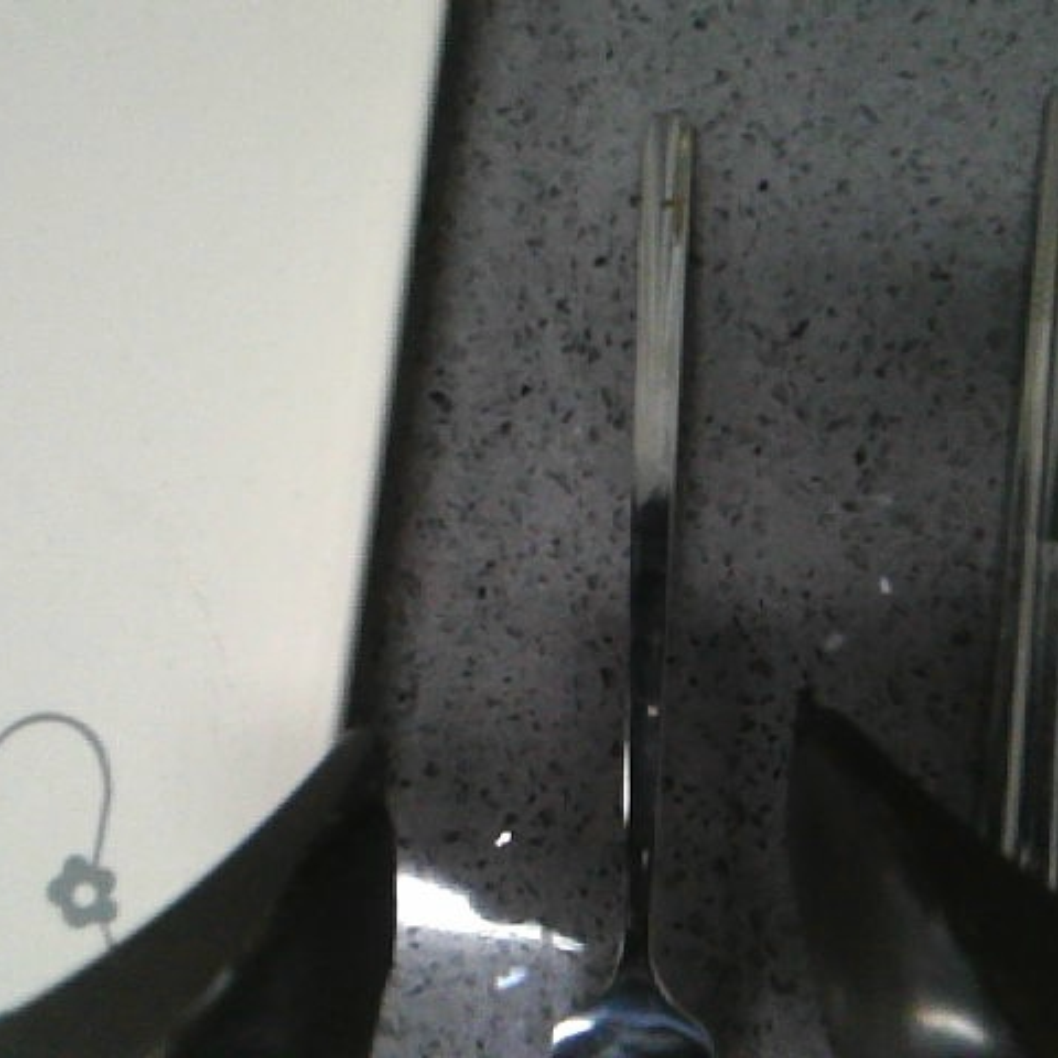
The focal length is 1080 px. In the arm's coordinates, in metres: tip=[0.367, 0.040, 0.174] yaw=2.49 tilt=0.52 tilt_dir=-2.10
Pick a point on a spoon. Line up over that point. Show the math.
Spoon: at (633, 1023)
Spot straight below the gripper: (623, 761)
Offset right in the image: about 0.001 m
Offset up in the image: about -0.039 m
Image right, in the arm's axes = (cos(yaw), sin(yaw)) = (cos(2.49), sin(2.49)) = (-0.795, 0.606)
Image up, in the arm's axes = (-sin(yaw), cos(yaw)) = (-0.606, -0.795)
Move = offset right * image right + offset up * image up = 0.001 * (-0.795, 0.606) + (-0.039) * (-0.606, -0.795) = (0.023, 0.032) m
New position = tip + move = (0.367, 0.040) + (0.023, 0.032) = (0.390, 0.072) m
Distance to move = sqrt(0.023^2 + 0.032^2) = 0.039 m
Lined up to begin with (within 0.02 m)? 0.039 >= 0.02, so no
